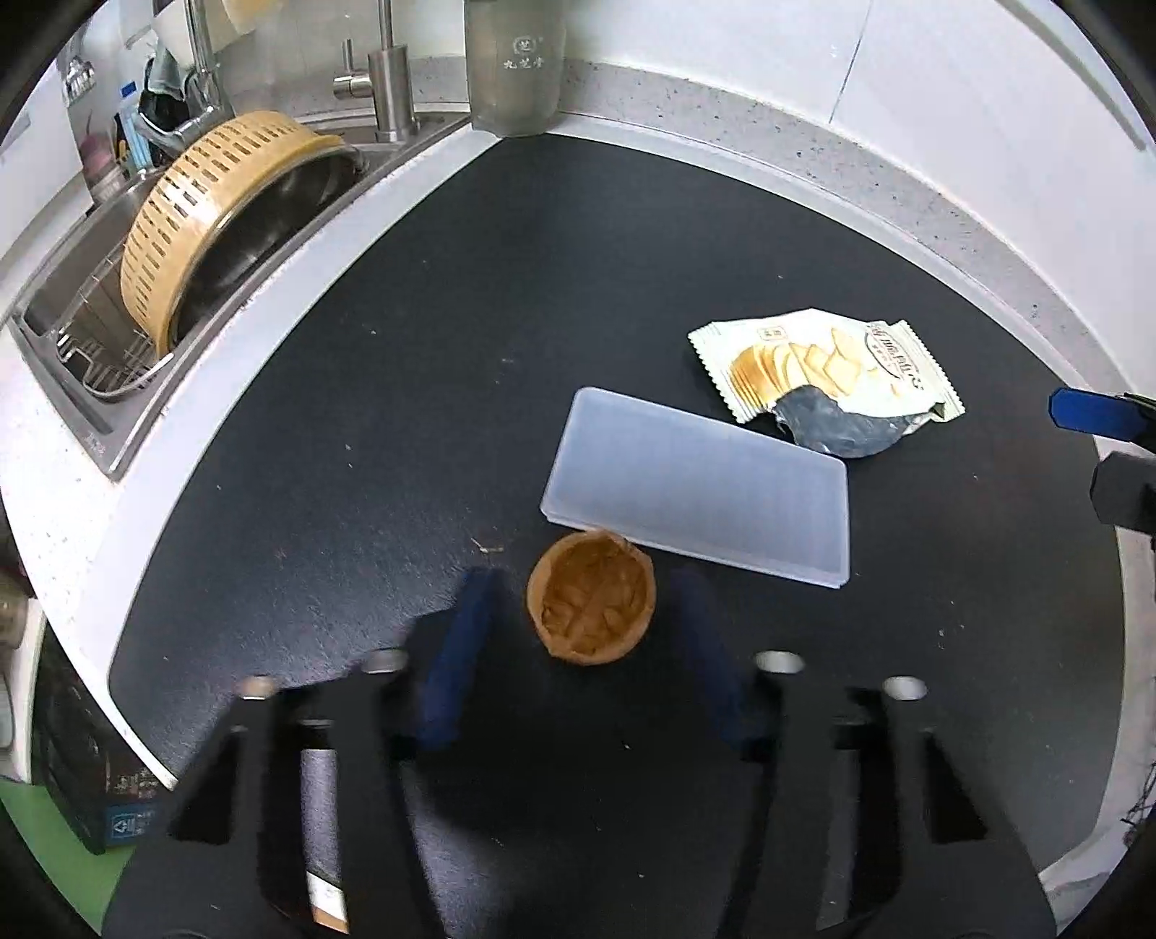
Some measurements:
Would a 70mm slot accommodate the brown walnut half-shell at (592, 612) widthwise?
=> yes
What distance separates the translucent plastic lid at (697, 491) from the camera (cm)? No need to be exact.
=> Estimated at 14cm.
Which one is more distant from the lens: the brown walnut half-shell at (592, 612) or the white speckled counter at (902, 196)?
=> The farther one is the white speckled counter.
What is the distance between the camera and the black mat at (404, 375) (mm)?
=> It's 162mm away.
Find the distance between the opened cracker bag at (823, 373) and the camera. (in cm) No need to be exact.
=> It's about 15cm away.
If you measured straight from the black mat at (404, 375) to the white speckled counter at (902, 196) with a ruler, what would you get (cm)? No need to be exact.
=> I get 44cm.
